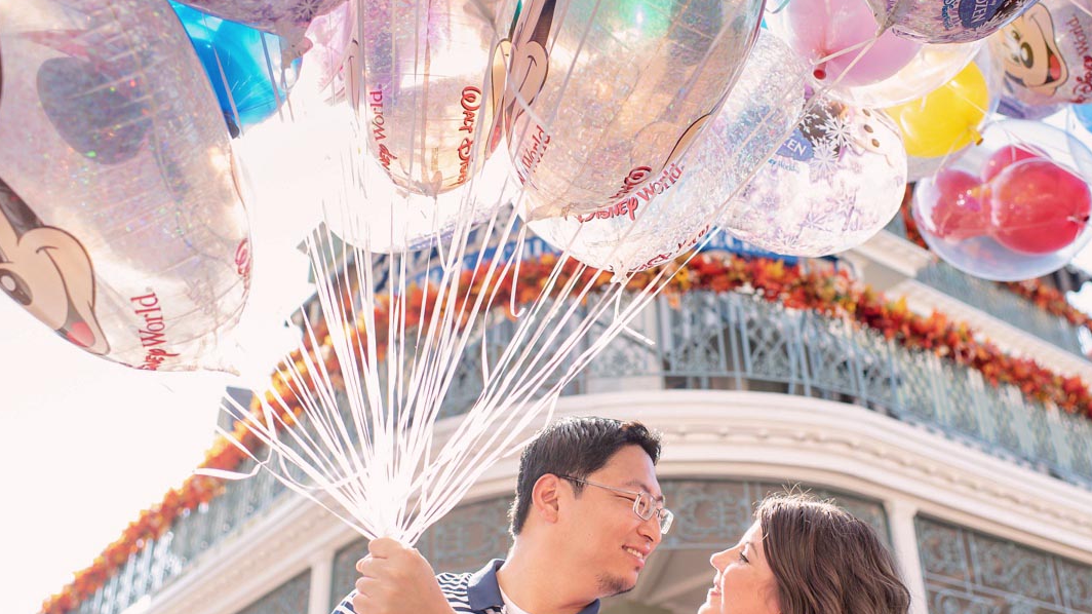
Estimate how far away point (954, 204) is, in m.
3.703
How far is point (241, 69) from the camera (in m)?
2.104
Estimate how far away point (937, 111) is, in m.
3.178
